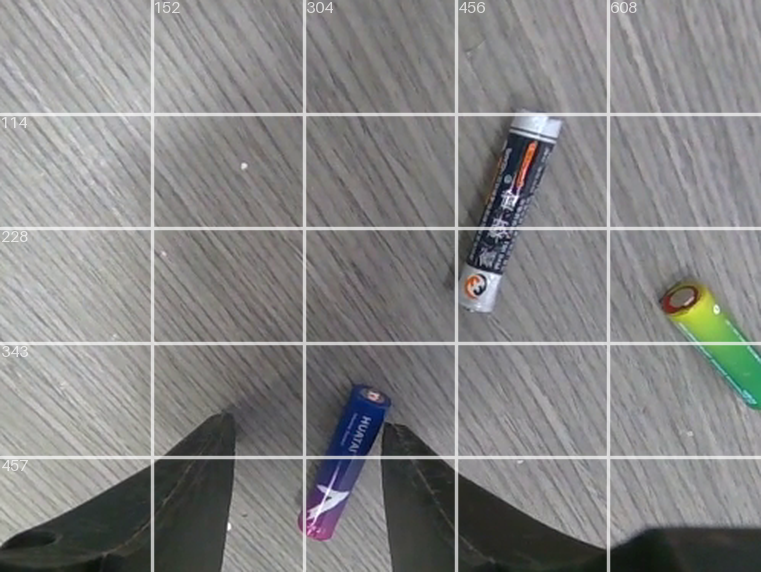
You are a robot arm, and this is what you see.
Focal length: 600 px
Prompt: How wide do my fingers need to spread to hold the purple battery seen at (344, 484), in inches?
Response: Roughly 0.4 in

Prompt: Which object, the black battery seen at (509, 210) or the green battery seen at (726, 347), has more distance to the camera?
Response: The green battery

